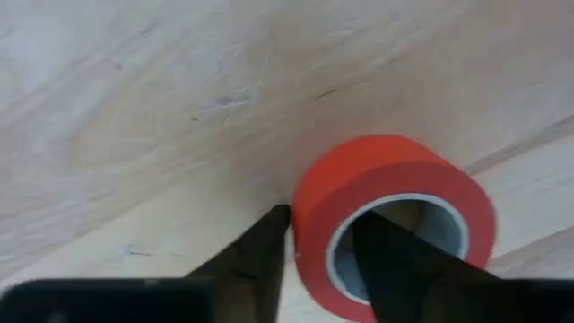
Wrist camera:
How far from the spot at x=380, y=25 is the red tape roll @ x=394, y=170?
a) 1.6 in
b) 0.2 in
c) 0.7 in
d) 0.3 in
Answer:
a
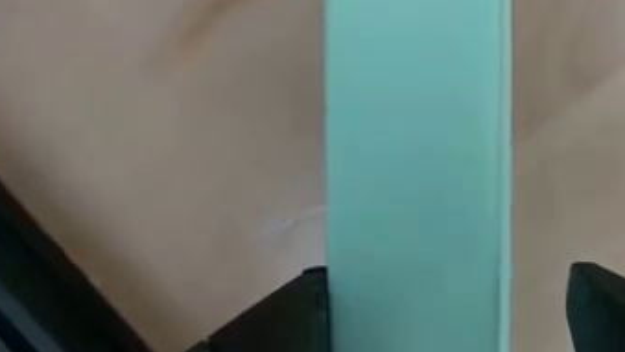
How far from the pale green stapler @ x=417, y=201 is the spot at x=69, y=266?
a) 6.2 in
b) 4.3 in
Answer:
b
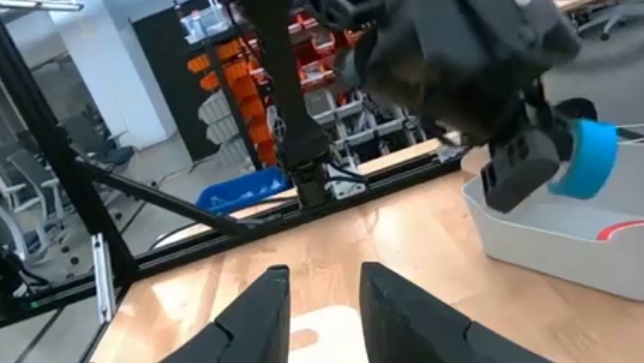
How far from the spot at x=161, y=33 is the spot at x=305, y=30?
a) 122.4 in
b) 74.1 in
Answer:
a
